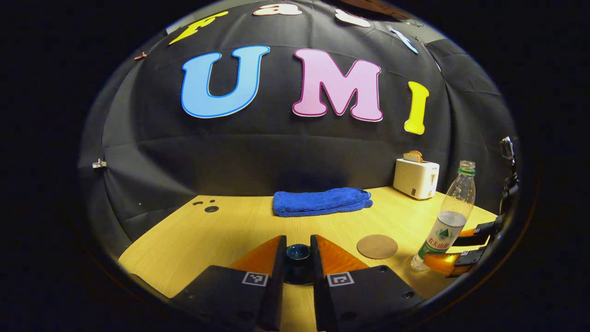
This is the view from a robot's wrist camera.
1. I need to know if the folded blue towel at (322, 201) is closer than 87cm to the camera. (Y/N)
Y.
